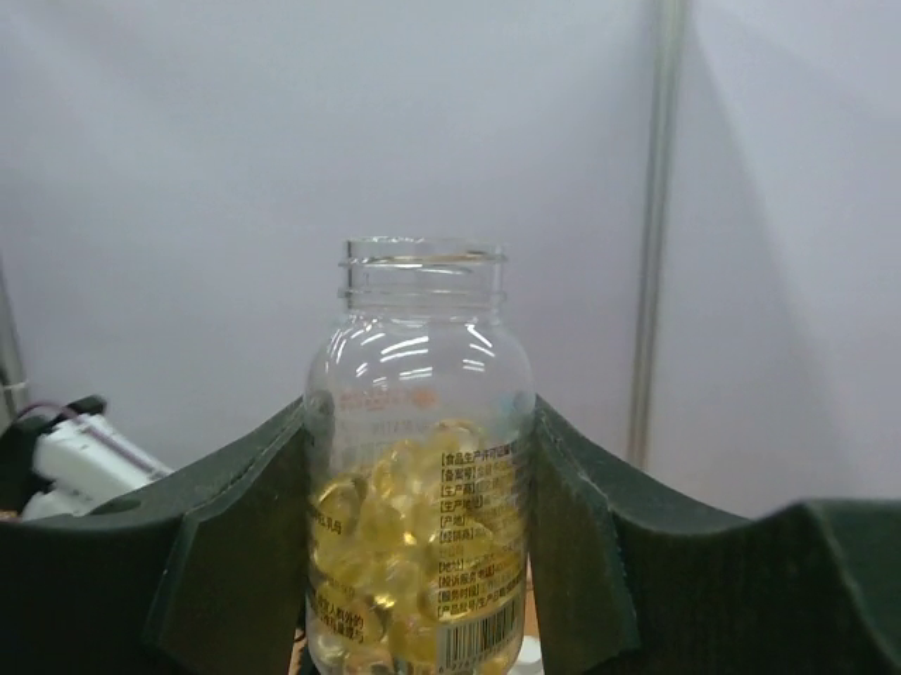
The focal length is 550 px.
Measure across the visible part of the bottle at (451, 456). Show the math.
Real size ~ 4.5 cm
Opposite edges: (309, 456), (530, 456)
Size in the image = 530 - 309 = 221 px
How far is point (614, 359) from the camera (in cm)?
101.8
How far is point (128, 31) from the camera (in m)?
0.73
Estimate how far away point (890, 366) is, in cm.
60.9
